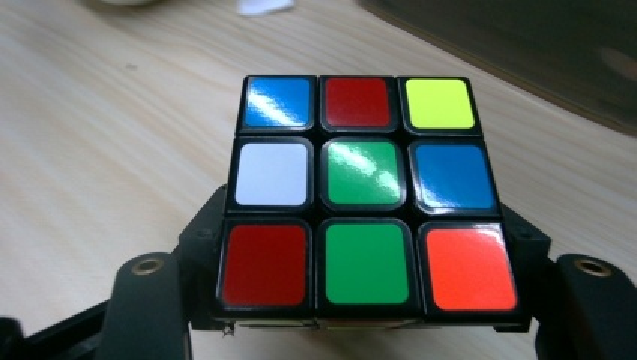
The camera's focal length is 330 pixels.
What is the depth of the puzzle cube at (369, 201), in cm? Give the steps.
True span ≈ 5.8 cm
Edges: (226, 201), (499, 201)
Span in pixels = 499 − 226 = 273 px
Distance from the camera = focal length × true span / span in pixels = 330 × 5.8 / 273 = 7.0 cm
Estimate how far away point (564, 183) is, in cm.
14.6
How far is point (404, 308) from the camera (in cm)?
5.8
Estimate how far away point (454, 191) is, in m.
0.069
